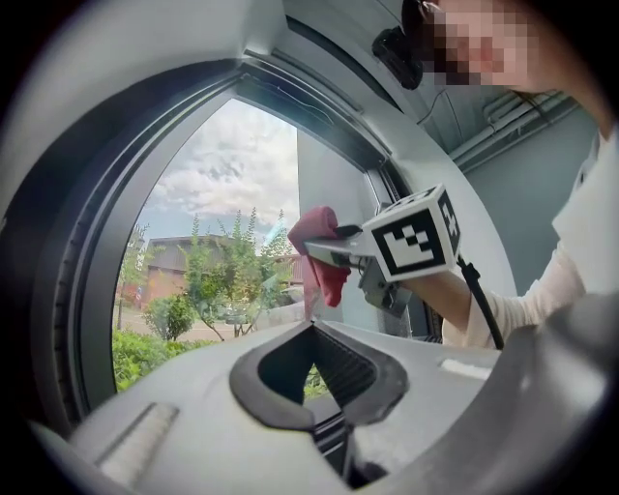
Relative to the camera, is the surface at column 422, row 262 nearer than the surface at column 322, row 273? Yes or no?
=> Yes.
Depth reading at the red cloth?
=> 9.9 in.
